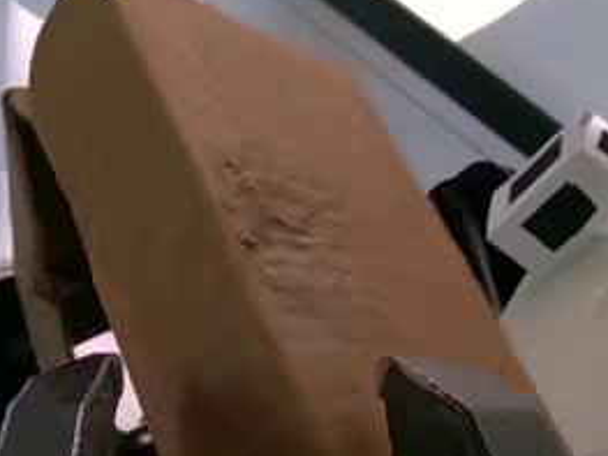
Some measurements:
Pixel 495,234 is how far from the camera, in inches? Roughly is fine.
33 in
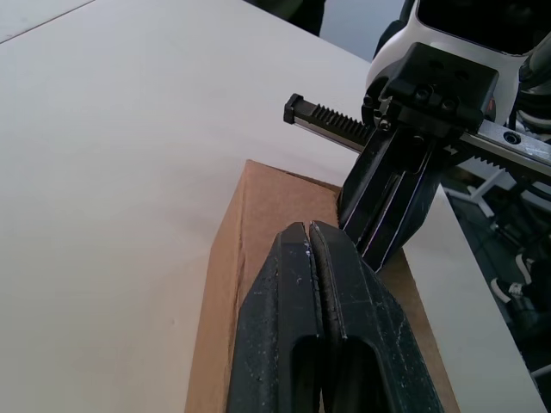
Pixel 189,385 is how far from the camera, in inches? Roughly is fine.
5 in
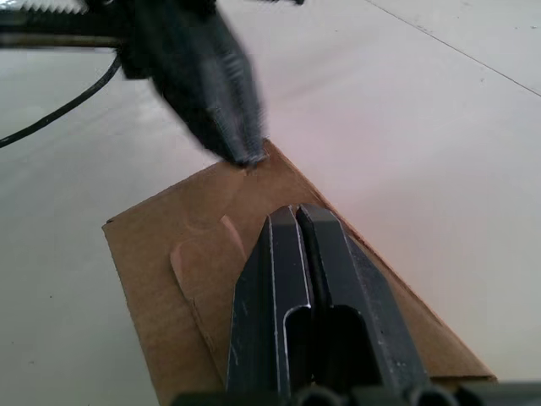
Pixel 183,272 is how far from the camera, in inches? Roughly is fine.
4 in
